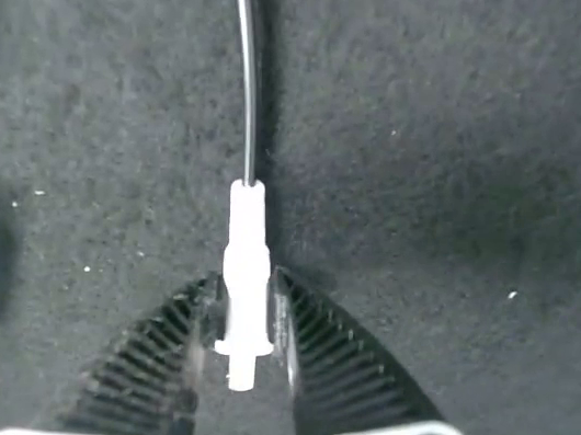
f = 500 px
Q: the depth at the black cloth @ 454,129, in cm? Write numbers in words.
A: Eleven centimetres
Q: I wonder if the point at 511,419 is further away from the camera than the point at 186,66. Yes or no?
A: Yes
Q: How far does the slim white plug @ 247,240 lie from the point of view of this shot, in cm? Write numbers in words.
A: Twelve centimetres
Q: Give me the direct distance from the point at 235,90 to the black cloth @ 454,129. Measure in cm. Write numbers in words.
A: Five centimetres
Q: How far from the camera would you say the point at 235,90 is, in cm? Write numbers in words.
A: Eleven centimetres
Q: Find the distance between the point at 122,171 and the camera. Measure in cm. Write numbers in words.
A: Twelve centimetres
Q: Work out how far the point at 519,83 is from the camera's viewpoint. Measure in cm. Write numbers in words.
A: Ten centimetres
